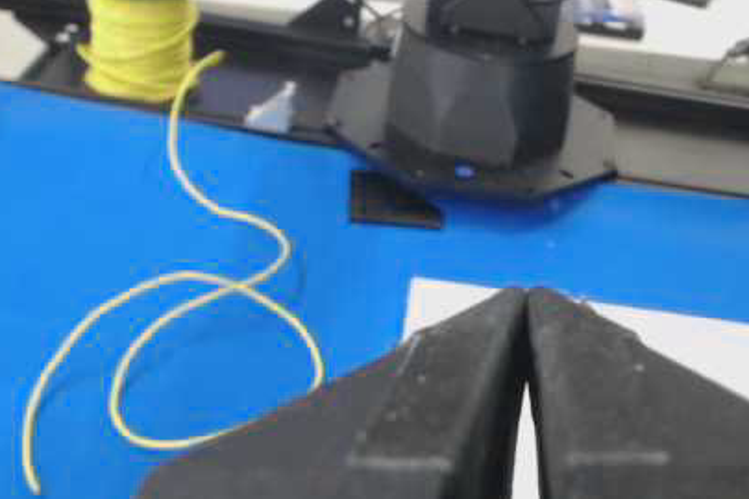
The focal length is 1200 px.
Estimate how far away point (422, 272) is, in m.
0.681
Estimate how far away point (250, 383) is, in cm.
57.1
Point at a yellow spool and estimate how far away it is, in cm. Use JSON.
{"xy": [143, 23], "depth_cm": 78.3}
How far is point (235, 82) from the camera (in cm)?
86.5
